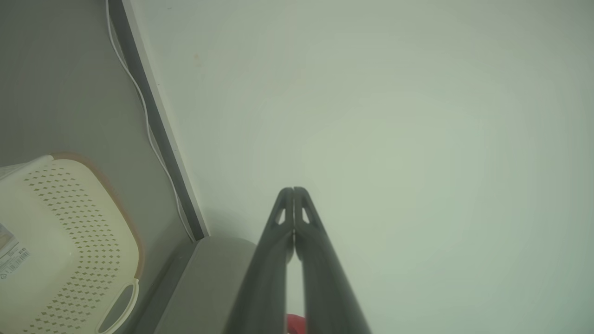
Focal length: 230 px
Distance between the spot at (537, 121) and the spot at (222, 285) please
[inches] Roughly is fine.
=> 42 in
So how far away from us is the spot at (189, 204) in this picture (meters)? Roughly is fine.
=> 0.90 m
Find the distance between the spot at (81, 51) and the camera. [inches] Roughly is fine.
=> 20 in
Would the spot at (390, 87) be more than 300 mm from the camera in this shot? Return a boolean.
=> true
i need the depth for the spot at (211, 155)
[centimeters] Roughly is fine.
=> 79 cm
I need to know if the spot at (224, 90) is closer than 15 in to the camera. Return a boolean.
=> false
